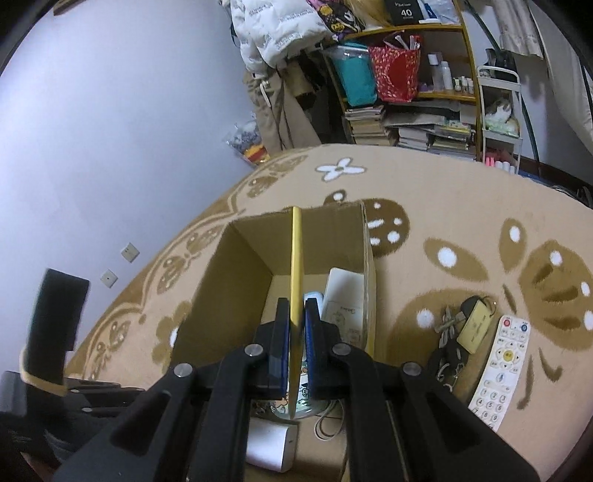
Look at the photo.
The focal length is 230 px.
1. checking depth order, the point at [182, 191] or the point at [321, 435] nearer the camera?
the point at [321, 435]
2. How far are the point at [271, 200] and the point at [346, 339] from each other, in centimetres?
32.2 centimeters
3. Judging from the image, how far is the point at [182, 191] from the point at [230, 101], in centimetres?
60.1 centimeters
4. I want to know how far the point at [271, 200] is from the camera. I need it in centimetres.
44.1 centimeters
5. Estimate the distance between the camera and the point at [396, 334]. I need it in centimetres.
20.1 centimeters
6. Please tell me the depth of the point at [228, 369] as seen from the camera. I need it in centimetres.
6.6 centimeters
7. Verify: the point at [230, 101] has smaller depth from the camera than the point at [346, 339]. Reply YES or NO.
NO
